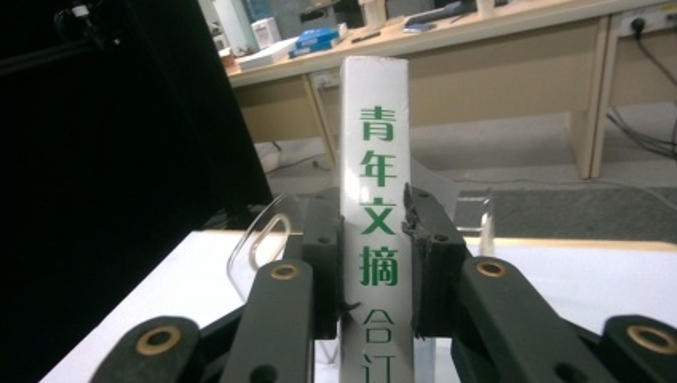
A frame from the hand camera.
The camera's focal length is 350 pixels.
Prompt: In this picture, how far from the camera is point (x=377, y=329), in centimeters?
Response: 8.5 cm.

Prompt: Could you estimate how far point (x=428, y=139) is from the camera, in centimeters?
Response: 217.2 cm.

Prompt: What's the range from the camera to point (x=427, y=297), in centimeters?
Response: 7.9 cm.

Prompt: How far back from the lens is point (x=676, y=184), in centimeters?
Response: 133.0 cm.

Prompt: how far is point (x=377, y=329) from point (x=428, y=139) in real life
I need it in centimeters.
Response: 219.0 cm.

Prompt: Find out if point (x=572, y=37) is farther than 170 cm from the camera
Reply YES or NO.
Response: NO.

